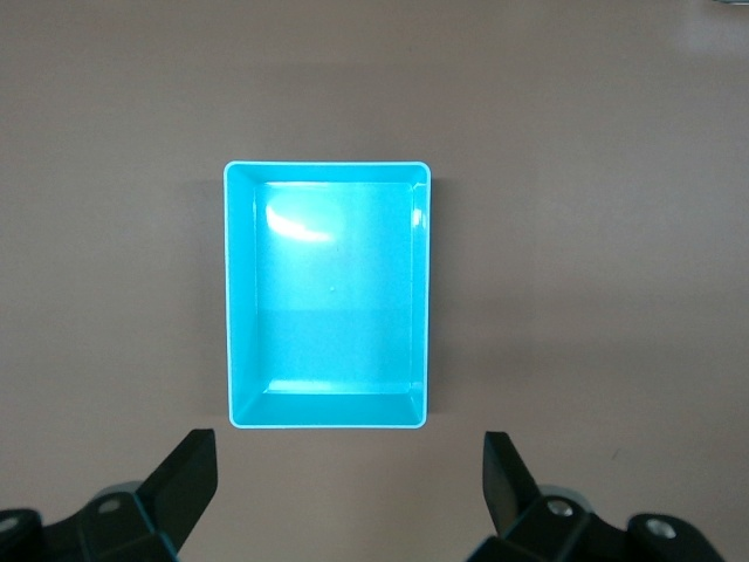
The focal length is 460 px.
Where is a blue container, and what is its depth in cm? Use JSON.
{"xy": [327, 293], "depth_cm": 64.1}
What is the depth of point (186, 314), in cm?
63.9
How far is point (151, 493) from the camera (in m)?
0.116
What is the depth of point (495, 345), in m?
0.653
